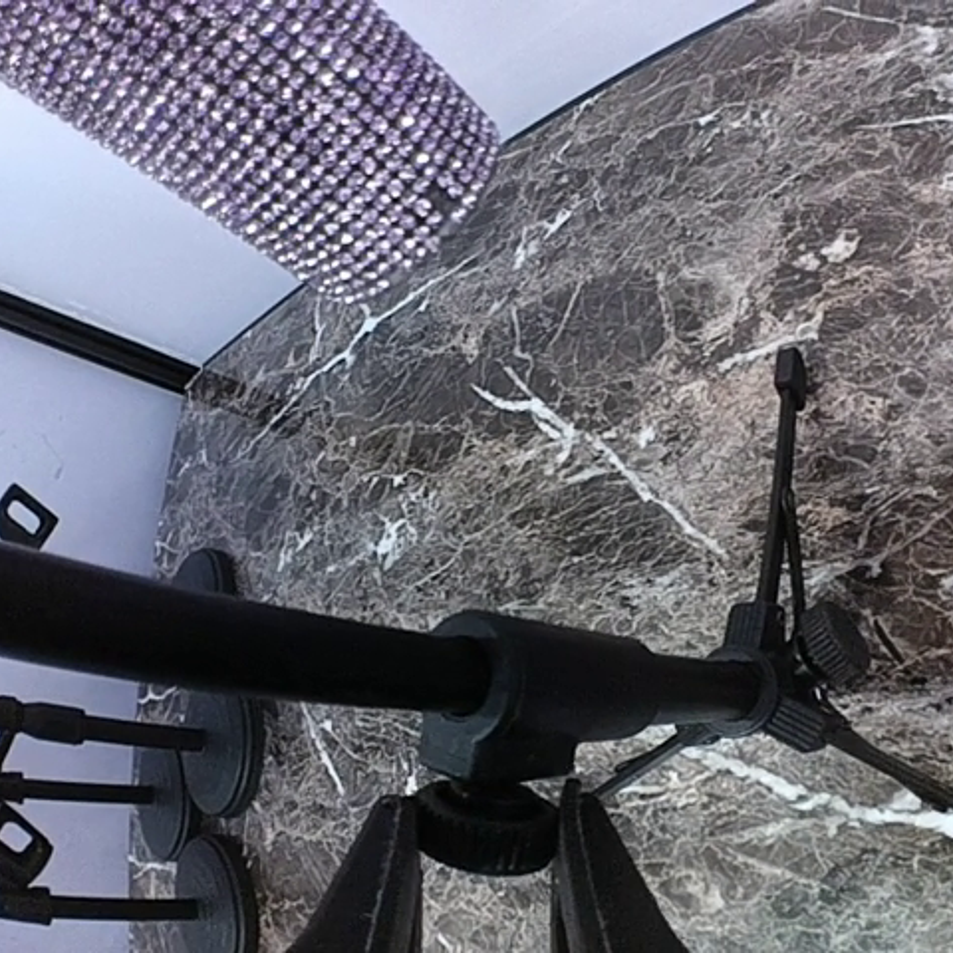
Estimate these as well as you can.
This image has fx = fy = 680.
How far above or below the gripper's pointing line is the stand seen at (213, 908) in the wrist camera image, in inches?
Target offset 13.0 in down.

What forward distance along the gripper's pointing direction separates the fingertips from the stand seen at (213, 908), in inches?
5.8 in forward.

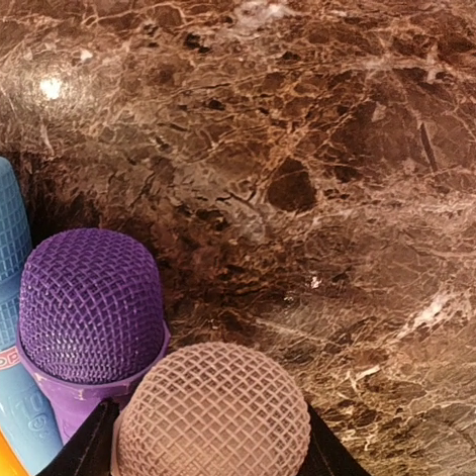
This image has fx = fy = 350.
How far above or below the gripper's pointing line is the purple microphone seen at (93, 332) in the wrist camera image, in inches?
Target offset 1.3 in up.

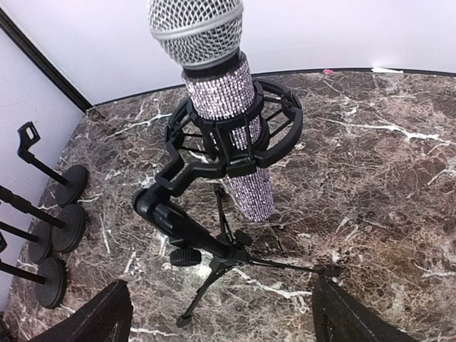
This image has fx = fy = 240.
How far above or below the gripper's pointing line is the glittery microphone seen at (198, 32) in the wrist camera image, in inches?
Target offset 4.0 in up.

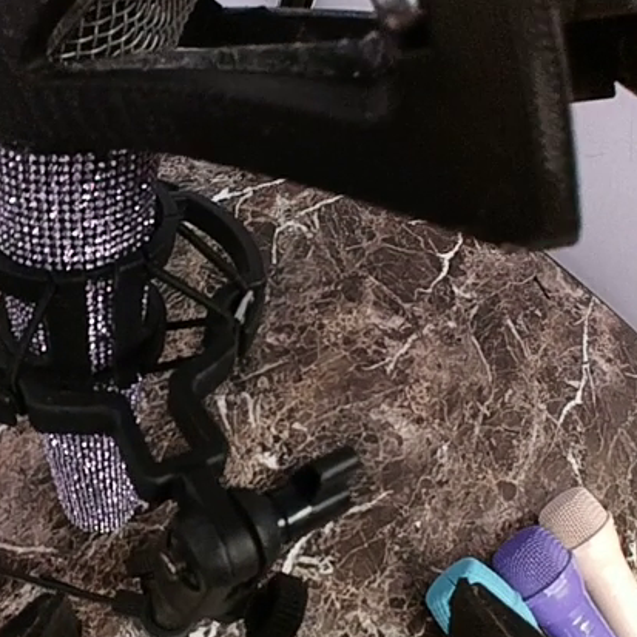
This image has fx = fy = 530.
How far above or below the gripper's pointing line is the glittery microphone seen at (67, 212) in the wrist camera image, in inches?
Target offset 2.7 in up.

